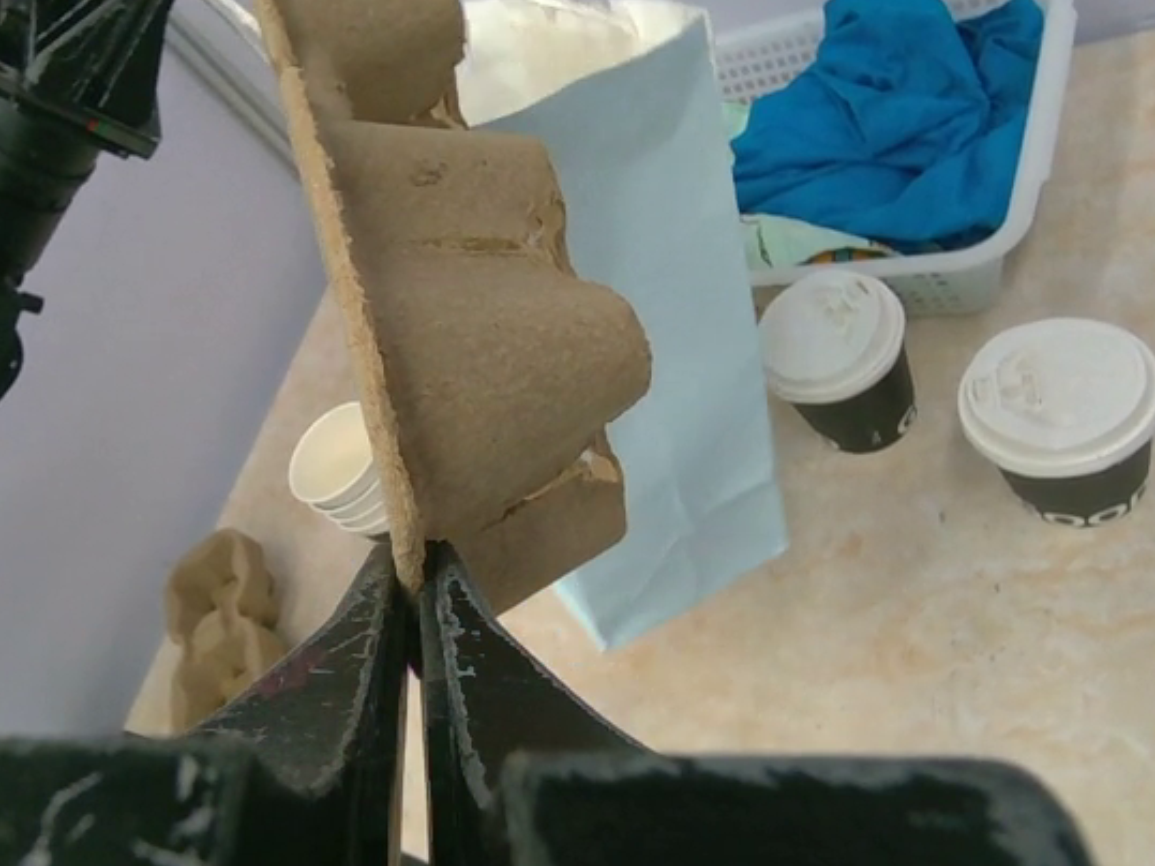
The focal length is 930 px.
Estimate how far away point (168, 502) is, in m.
1.062
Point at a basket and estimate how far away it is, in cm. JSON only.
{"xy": [950, 281], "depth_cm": 58.6}
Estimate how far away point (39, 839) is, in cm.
3.1
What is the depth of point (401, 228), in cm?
15.3
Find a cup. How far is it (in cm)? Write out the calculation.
Location: (1063, 389)
Opposite edges: (1034, 511), (1082, 319)
Apparent size = sqrt((1082 - 1034)^2 + (511 - 319)^2) = 198 px
Real size ≈ 10.5 cm
Depth = focal length * real size / apparent size = 930 * 10.5 / 198 = 49.3 cm
